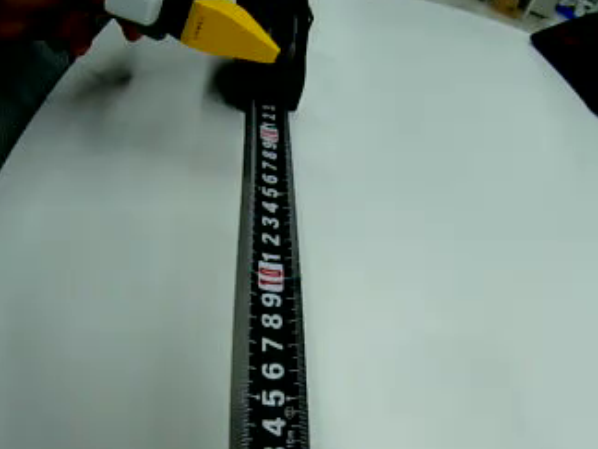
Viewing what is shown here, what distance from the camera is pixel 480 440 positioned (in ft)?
0.414

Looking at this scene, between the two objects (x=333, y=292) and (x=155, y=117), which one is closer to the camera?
(x=333, y=292)

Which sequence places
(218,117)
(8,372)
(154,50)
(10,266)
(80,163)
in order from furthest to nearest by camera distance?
(154,50)
(218,117)
(80,163)
(10,266)
(8,372)

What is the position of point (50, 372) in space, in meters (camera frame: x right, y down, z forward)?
(-0.103, 0.055, 0.130)

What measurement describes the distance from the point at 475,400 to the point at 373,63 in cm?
26.8

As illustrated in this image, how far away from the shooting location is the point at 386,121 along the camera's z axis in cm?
25.2

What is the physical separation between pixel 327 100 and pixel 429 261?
138 millimetres

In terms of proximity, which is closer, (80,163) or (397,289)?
(397,289)

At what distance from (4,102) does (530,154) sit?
41.5 cm

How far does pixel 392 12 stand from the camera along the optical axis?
1.378ft

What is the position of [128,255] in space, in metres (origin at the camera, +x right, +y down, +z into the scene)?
(-0.079, 0.012, 0.169)

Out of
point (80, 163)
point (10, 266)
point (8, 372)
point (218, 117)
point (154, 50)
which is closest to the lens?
point (8, 372)

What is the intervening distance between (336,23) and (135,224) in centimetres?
30.6

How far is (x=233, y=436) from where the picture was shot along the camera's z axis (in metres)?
0.121

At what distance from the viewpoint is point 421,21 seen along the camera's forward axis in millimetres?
410

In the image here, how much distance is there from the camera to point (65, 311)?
0.148m

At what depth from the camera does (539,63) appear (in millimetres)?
402

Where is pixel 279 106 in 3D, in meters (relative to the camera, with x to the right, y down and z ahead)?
(-0.012, -0.078, 0.247)

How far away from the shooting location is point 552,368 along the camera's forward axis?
0.149 metres

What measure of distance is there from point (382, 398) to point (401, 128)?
0.175 meters

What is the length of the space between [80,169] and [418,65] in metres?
0.276

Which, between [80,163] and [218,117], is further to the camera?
[218,117]

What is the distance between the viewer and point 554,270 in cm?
18.7
